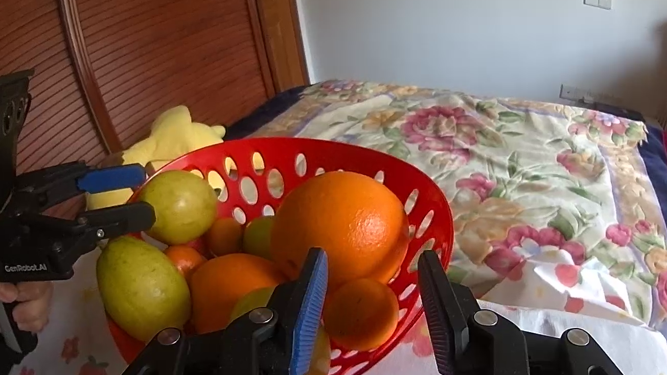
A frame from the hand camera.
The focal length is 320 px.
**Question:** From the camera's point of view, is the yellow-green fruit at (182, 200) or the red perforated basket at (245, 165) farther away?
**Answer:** the red perforated basket

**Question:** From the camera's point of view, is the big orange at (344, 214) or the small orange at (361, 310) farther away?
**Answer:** the big orange

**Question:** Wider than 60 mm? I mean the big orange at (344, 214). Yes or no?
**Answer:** yes

